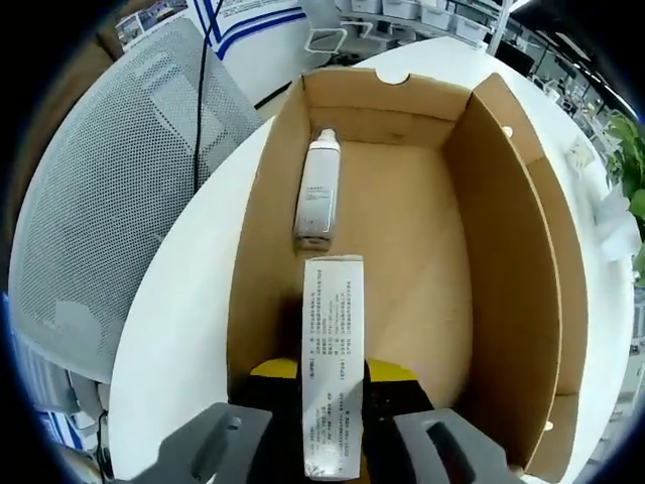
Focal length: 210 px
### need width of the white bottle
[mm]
Roughly 27 millimetres.

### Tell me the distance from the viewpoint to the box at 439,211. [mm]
Roughly 172 millimetres.

